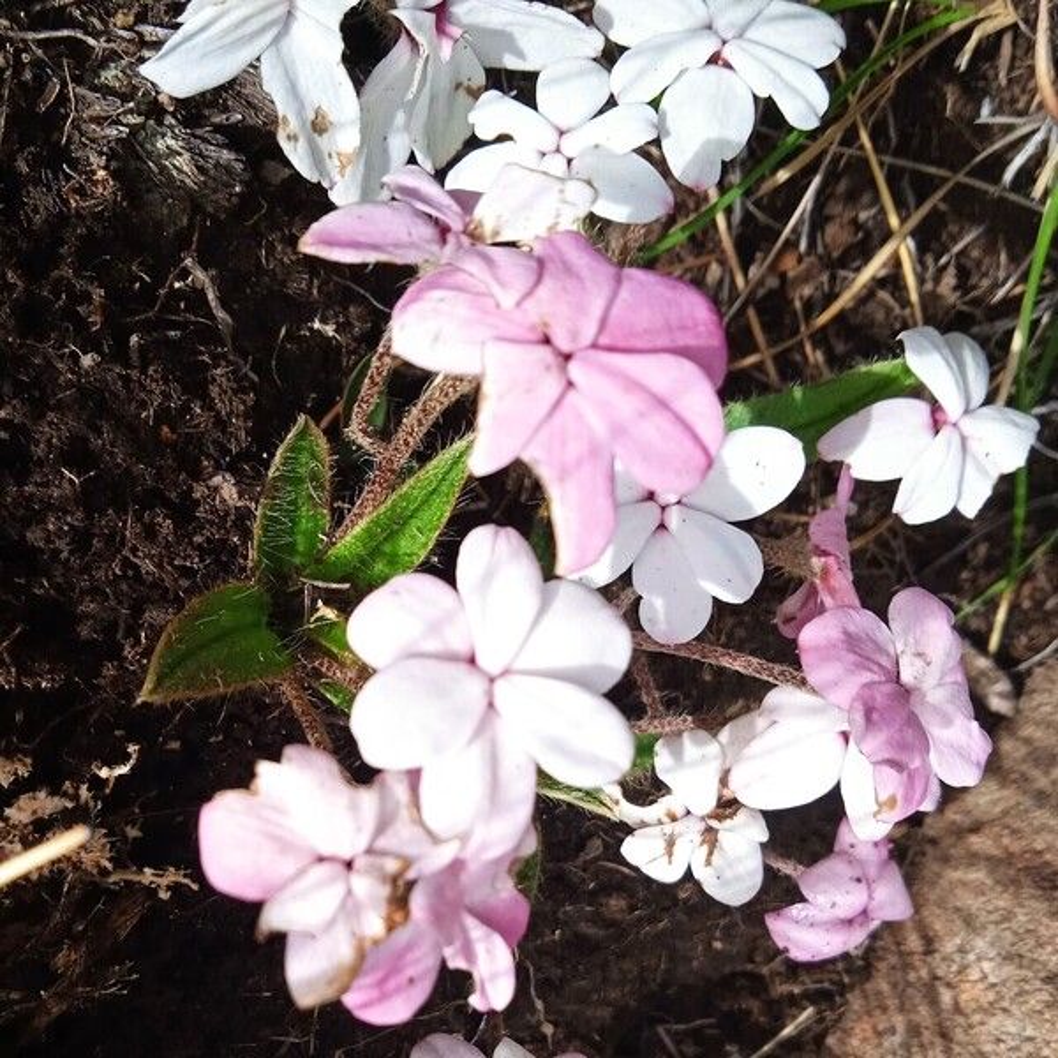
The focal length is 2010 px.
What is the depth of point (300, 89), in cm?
19.1
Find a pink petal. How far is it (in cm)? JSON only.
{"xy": [575, 484], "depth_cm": 15.9}
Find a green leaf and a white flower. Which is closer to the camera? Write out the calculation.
Green leaf: pixel (822, 401), depth ≈ 21.1 cm
White flower: pixel (491, 688), depth ≈ 16.8 cm
Compare the depths: 16.8 < 21.1
Closer: white flower
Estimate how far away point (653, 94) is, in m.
0.196
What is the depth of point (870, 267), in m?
0.248
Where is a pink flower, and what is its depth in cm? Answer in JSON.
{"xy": [577, 374], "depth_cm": 15.9}
